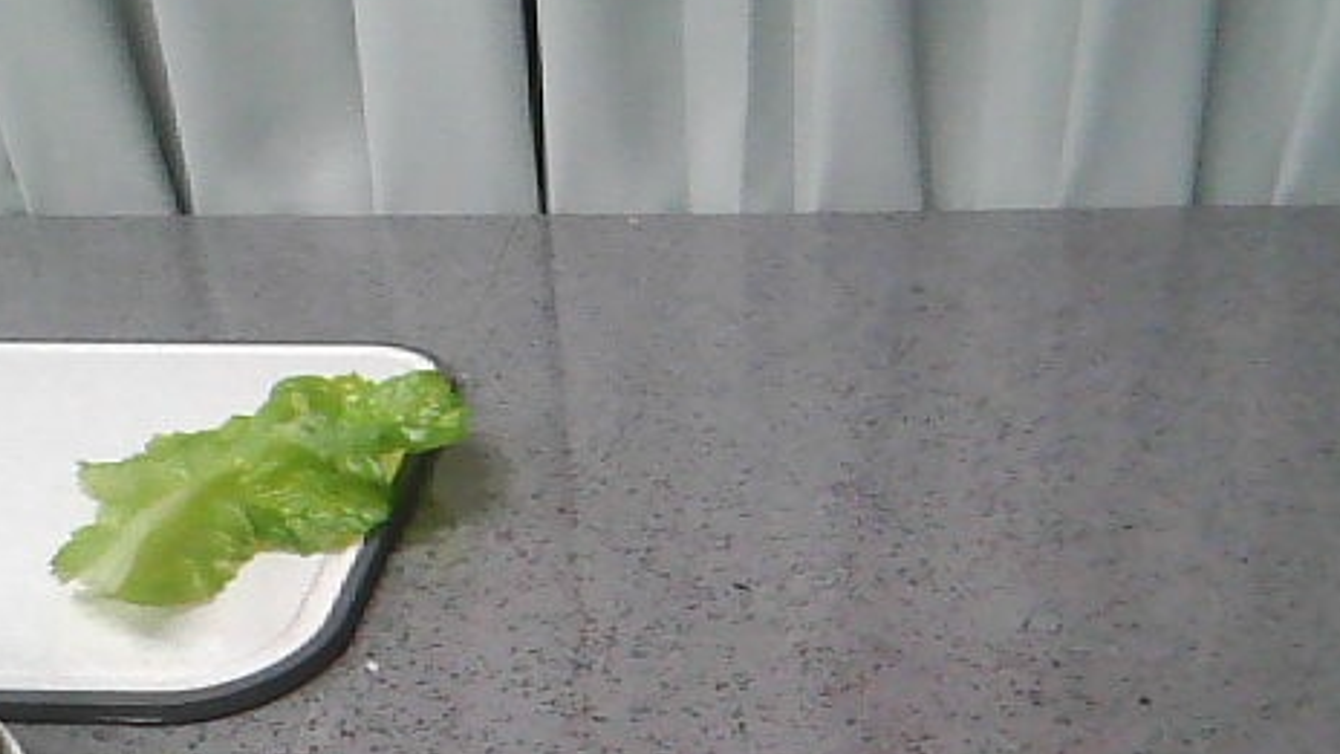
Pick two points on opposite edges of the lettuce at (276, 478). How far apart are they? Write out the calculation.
Physical size: about 14.5 cm
Edges: (53, 570), (462, 403)
Size in the image = sqrt((462 - 53)^2 + (570 - 403)^2) = 442 px
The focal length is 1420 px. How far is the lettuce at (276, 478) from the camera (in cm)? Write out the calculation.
Depth = focal length * physical size / size in the image = 1420 * 14.5 / 442 = 46.6 cm
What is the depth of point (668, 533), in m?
0.485
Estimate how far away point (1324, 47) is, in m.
0.700
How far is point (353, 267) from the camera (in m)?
0.702
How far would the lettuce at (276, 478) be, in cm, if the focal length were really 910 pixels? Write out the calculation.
Depth = focal length * physical size / size in the image = 910 * 14.5 / 442 = 29.9 cm
